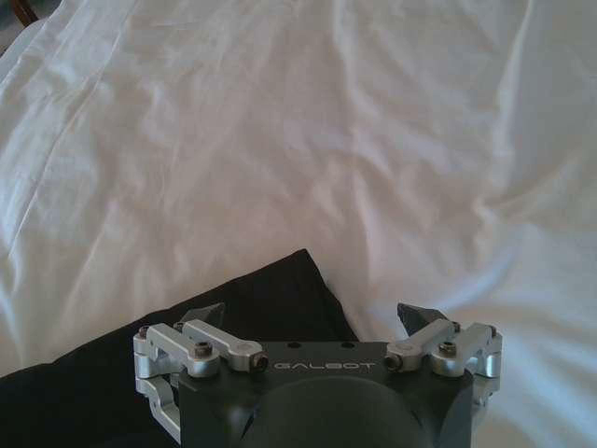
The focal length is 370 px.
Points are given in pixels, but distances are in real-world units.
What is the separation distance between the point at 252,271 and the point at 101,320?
148 mm

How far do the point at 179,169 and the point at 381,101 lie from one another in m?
0.24

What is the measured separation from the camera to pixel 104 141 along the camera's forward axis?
1.568 feet

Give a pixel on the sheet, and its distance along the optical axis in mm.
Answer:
(326, 141), 404 mm

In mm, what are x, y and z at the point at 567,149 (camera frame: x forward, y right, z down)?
(320, 242, -68)

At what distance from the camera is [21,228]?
0.42m

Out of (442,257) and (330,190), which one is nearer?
(442,257)

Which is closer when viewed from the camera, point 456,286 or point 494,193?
point 456,286

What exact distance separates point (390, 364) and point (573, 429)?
177 mm

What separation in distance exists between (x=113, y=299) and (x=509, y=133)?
0.41m

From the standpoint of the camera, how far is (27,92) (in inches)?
25.21

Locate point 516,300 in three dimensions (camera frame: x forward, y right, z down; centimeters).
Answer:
(26.1, 15.9, 5.3)

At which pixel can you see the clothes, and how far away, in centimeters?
(270, 288), 29.8 centimeters

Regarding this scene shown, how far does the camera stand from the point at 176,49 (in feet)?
1.88

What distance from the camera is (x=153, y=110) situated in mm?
499

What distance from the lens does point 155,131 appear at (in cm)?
47.5

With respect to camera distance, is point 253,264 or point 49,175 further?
point 49,175

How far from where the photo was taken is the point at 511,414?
228 mm

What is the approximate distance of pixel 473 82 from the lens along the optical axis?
39.2cm
